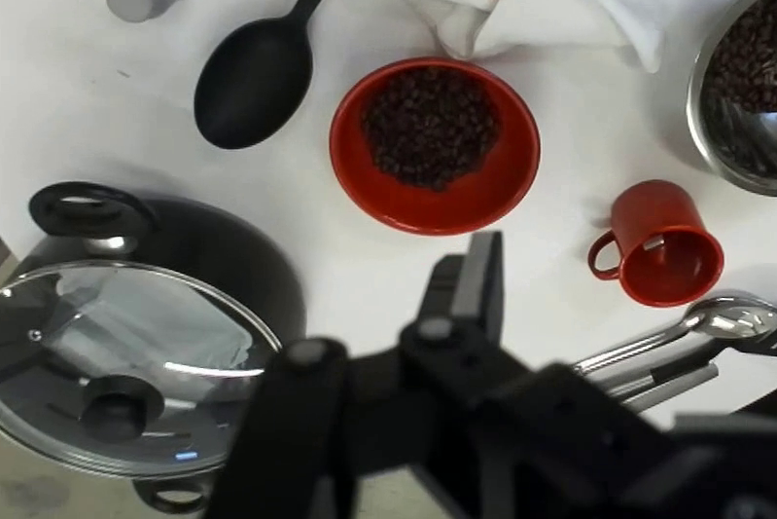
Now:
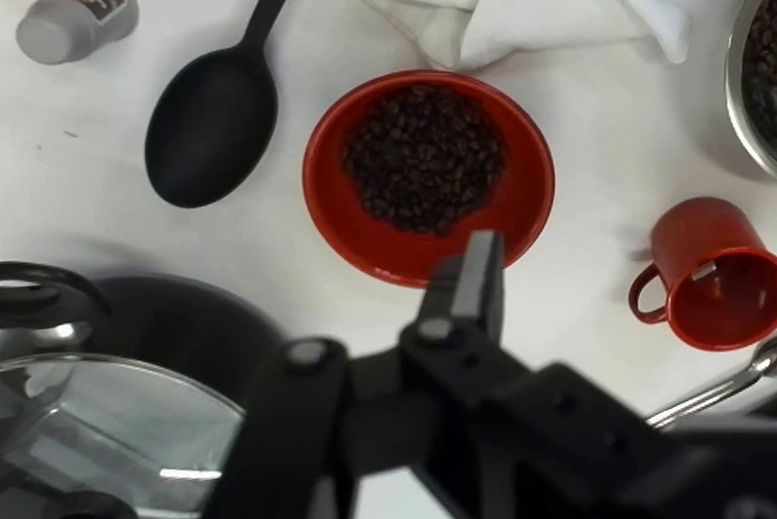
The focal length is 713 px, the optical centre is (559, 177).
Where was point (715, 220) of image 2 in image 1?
[666, 201]
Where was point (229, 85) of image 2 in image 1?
[275, 50]
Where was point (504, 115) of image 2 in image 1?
[502, 98]
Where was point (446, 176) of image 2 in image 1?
[446, 142]
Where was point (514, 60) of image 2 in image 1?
[516, 53]
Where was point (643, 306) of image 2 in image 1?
[599, 265]
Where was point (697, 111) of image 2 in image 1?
[661, 110]
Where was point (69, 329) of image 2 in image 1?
[120, 241]
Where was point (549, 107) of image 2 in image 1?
[541, 94]
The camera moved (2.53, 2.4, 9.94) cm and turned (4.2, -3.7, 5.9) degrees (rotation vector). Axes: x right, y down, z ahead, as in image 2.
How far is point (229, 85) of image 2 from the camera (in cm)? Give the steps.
In image 1: (275, 50)
Lens distortion: small
Corrected for the turn = (275, 50) rotated by (-4.2, 3.7, -5.9) degrees = (321, 132)
Shift in x = 321 − 229 = 92 px
Pixels from centre = 321 − 559 = -238 px
Depth = (focal length × move right − pixels from centre × move ahead) ÷ shift = (713 × 2.53 − (-238) × 9.94) ÷ 92 = (1803.89 − (-2365.72)) ÷ 92 = 4169.61 ÷ 92 = 45.3 cm
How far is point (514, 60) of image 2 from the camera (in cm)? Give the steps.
In image 1: (516, 53)
Lens distortion: small
Corrected for the turn = (516, 53) rotated by (-4.2, 3.7, -5.9) degrees = (553, 109)
Shift in y = 109 − 60 = 49 px
Pixels from centre = 109 − 177 = -68 px
Depth = (focal length × move down − pixels from centre × move ahead) ÷ shift = (713 × 2.4 − (-68) × 9.94) ÷ 49 = (1711.2 − (-675.92)) ÷ 49 = 2387.12 ÷ 49 = 48.7 cm
